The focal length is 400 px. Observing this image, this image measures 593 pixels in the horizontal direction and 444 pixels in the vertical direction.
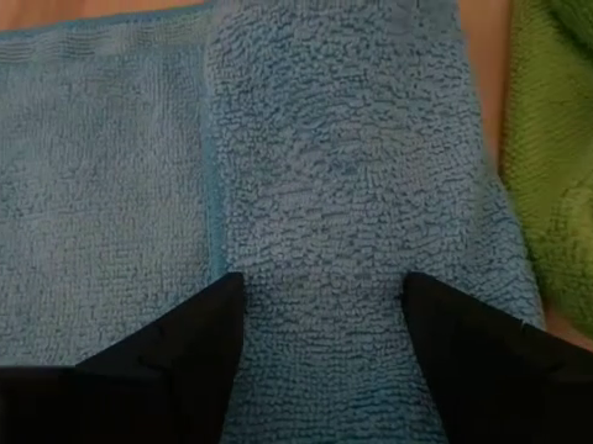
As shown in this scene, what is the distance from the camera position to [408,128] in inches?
4.50

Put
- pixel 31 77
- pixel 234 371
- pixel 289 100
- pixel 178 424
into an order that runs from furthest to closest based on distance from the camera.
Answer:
pixel 31 77 > pixel 289 100 > pixel 234 371 > pixel 178 424

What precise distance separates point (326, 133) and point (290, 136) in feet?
0.034

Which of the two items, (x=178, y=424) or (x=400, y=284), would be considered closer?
(x=178, y=424)

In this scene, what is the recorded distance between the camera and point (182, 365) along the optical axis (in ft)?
0.201

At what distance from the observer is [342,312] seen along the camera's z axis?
10.9 cm

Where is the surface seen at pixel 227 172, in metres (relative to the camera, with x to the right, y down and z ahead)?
(-0.020, -0.015, 0.120)

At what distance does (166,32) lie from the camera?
0.149 m

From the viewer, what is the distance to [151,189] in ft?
0.426

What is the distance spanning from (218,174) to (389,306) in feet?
0.208

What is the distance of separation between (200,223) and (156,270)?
0.020m

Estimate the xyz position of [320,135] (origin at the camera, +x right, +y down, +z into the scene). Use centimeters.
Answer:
(0.7, -2.5, 11.5)

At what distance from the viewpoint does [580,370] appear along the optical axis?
58 millimetres

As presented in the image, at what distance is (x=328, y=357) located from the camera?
107 mm

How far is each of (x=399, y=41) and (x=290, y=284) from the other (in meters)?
0.075

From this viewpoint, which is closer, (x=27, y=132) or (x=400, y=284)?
(x=400, y=284)

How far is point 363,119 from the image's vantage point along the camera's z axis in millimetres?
114
